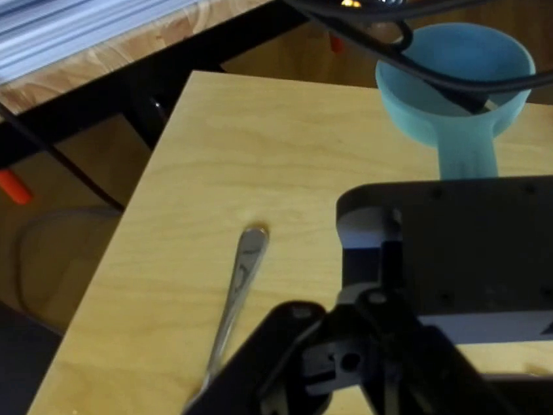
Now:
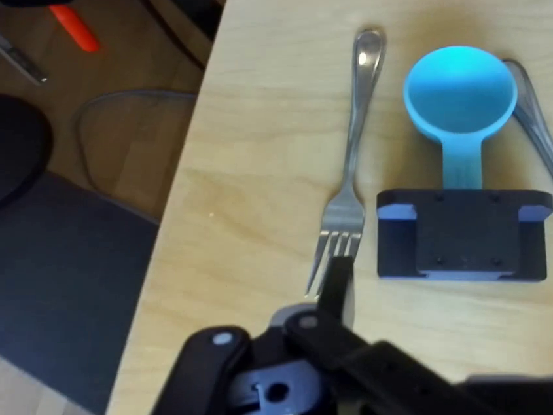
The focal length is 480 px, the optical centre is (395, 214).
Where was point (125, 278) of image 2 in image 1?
hidden
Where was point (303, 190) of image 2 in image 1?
[168, 386]
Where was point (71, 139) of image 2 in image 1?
[9, 255]
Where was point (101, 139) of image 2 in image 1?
[41, 257]
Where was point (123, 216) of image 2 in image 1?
[49, 339]
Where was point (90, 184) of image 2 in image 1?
[21, 303]
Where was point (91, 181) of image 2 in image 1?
[23, 300]
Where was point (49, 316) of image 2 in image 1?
out of view
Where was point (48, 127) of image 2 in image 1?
out of view
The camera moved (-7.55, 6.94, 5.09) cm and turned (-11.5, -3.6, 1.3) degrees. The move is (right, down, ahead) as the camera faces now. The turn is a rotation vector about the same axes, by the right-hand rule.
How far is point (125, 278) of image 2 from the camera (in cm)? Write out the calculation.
In image 1: hidden, so can't triangulate
Estimated depth ≈ 108.0 cm
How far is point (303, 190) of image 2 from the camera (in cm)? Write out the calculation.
In image 1: (168, 386)
Lens distortion: small
With the camera's turn undone = (168, 386) rotated by (11.5, 3.6, -1.3) degrees = (217, 285)
Shift in y = 285 - 190 = 95 px
Pixels from centre = 285 - 214 = 71 px
Depth = (focal length * move down - pixels from centre * move ahead) / shift = (480 * 6.94 - 71 * 5.09) / 95 = (3331.2 - 361.39) / 95 = 2969.81 / 95 = 31.3 cm
